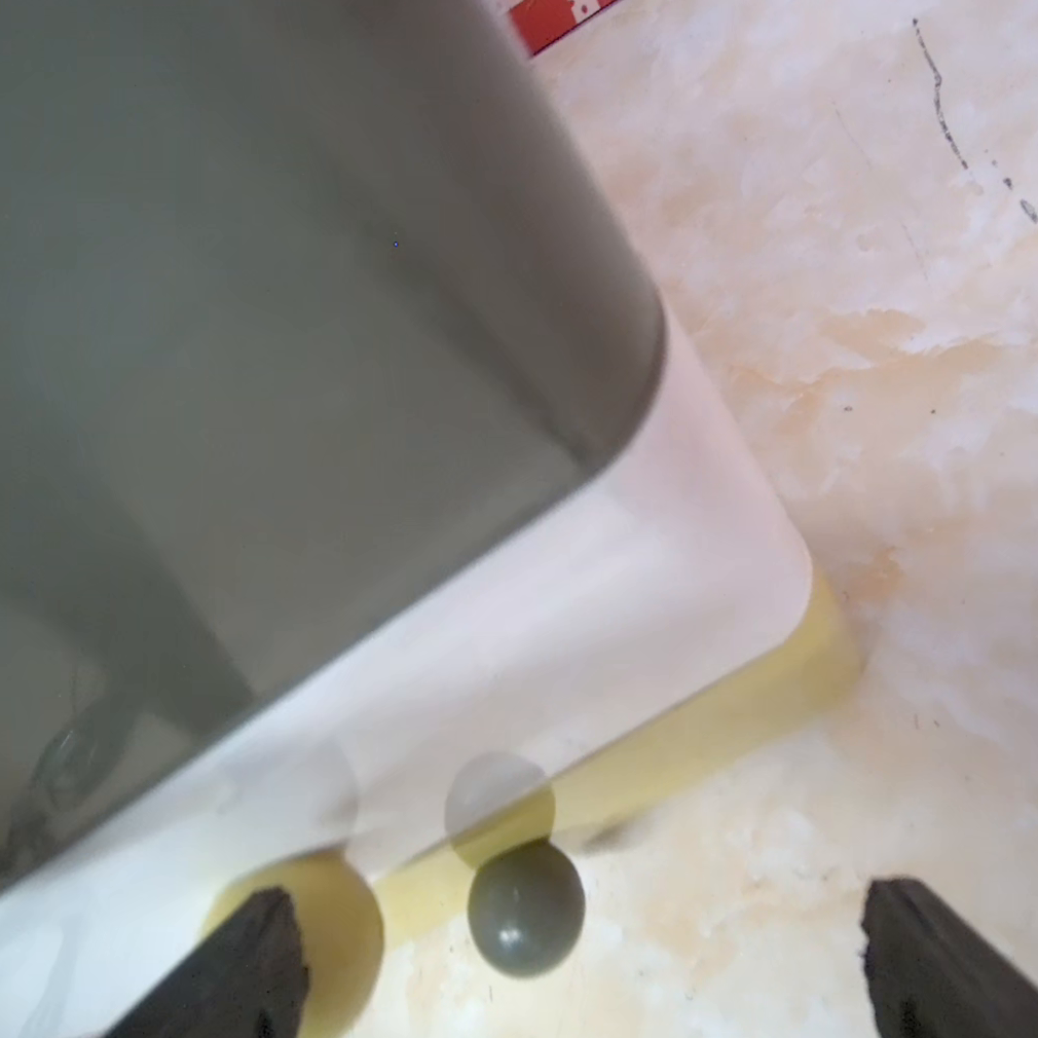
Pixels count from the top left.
Operator: Is the grey knob near (524, 926) less than 13 mm in width? (yes/no)
Robot: no
Operator: When the yellow knob near (339, 940) is moved to the grey knob near (524, 926), does it go right or left in the photo?
Robot: right
Operator: In this wrist-camera image, is the grey knob near (524, 926) farther from the camera than the yellow knob near (339, 940) or closer to it?
Robot: farther
